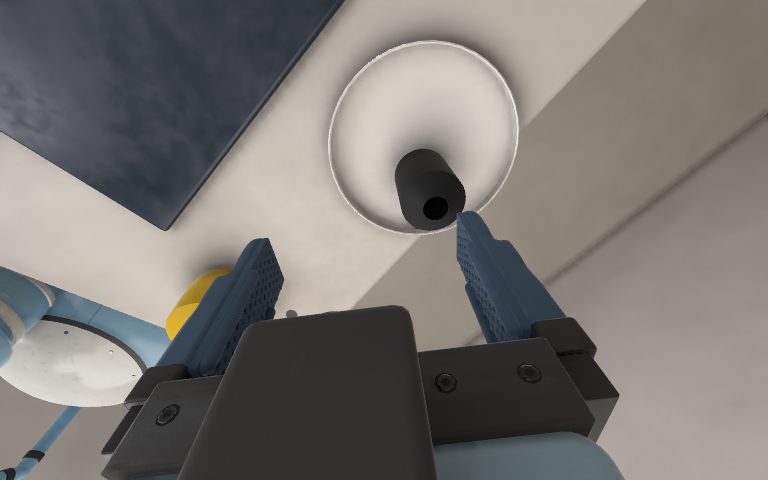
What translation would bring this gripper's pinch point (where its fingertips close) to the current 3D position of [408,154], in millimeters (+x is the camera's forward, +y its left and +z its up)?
(266, -44, 125)

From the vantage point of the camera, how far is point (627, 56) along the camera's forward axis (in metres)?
1.037

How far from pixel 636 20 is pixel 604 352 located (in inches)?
46.46

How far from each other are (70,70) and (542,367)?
540mm

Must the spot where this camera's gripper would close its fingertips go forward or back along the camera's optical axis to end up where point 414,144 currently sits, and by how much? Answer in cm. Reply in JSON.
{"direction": "forward", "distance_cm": 26.7}

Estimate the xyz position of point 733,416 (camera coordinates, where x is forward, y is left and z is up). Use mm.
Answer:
(851, -988, -499)

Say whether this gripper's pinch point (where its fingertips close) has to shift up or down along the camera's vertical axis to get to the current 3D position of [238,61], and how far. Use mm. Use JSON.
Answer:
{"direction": "up", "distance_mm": 214}

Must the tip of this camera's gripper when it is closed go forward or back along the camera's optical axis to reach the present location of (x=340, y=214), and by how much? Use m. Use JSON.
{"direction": "forward", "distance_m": 0.322}

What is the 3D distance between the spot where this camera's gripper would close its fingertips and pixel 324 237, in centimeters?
35.5

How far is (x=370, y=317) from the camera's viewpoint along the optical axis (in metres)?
0.053

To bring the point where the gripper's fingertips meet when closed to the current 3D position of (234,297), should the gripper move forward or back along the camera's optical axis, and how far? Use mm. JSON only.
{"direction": "back", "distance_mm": 44}

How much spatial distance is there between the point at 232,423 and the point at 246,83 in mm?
417

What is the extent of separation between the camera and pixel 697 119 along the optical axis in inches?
45.73

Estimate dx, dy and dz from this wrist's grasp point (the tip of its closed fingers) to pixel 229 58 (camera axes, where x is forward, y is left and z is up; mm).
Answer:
(194, 171, 216)

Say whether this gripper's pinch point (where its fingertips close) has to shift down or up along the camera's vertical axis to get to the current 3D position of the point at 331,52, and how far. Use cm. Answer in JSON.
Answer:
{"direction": "up", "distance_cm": 23.2}

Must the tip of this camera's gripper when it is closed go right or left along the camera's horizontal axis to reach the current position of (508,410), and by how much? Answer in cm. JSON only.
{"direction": "right", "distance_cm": 3.3}

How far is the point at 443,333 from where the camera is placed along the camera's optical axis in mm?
1730

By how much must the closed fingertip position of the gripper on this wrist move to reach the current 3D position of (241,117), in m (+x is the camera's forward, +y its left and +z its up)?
(0.228, 0.173, 0.161)

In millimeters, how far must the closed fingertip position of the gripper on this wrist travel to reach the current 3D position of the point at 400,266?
1315

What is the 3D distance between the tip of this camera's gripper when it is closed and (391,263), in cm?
38.1
